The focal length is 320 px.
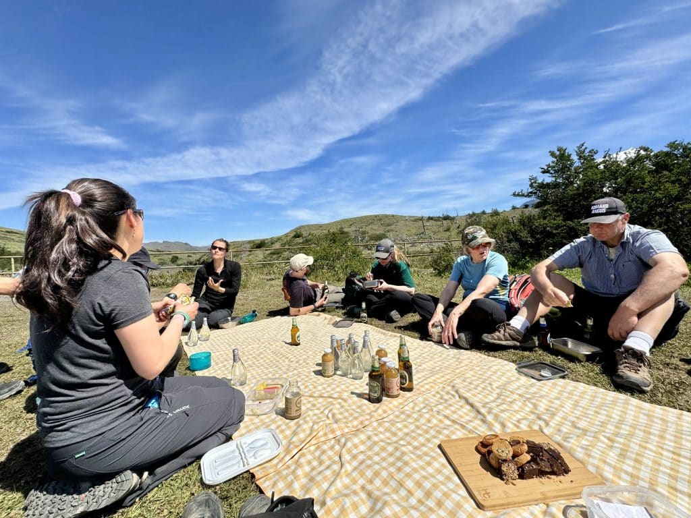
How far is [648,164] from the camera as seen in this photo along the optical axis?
55.7 ft

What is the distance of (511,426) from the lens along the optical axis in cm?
236

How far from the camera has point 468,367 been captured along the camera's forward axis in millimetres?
3449

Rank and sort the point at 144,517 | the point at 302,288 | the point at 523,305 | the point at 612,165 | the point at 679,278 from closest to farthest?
1. the point at 144,517
2. the point at 679,278
3. the point at 523,305
4. the point at 302,288
5. the point at 612,165

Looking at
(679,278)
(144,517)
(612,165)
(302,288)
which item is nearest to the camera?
(144,517)

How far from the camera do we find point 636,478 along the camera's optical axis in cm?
183

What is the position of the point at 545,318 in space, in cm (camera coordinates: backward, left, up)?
(-439, -274, -81)

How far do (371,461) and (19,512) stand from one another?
6.86 feet

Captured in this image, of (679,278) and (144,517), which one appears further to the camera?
(679,278)

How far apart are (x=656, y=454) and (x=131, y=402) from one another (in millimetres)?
3225

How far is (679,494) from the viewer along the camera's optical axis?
5.60ft

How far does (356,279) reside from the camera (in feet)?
20.5

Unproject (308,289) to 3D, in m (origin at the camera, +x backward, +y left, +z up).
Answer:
(-6.17, 0.72, -0.59)

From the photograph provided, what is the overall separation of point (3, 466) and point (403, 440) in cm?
289

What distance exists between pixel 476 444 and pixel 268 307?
6.16 m

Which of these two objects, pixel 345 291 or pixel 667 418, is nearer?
pixel 667 418

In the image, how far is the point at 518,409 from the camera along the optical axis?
2580 millimetres

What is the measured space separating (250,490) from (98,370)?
1.14 m

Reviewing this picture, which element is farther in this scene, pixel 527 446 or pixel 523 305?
pixel 523 305

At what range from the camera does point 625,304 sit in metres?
3.19

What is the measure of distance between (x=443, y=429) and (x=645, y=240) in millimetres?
2879

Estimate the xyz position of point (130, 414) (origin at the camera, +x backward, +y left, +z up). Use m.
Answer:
(-1.87, 1.26, -0.91)

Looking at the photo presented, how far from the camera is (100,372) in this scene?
1743 mm
